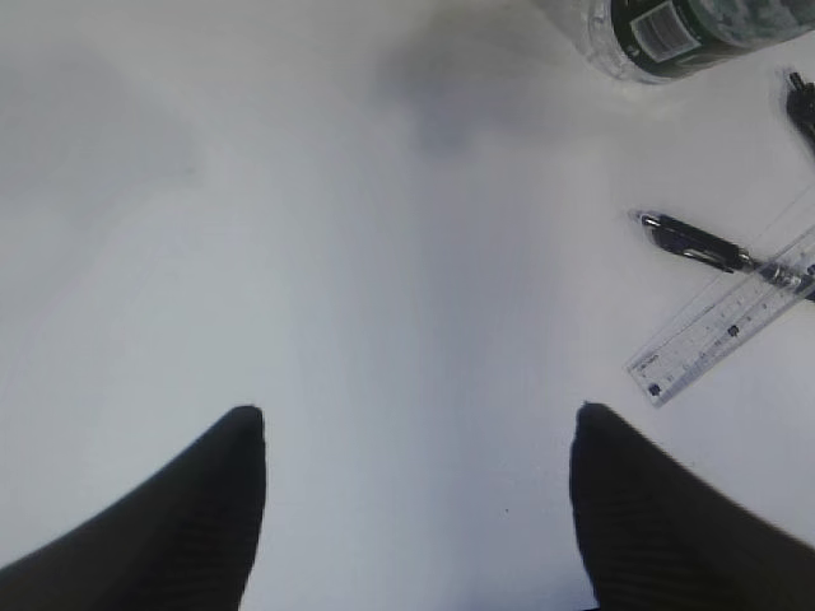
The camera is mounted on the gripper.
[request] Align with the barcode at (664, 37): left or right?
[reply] right
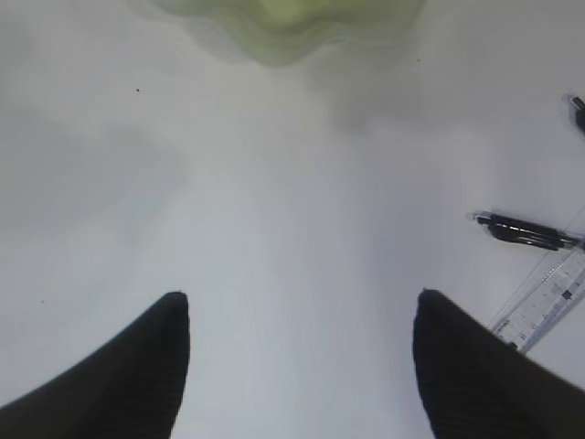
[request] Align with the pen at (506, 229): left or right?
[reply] right
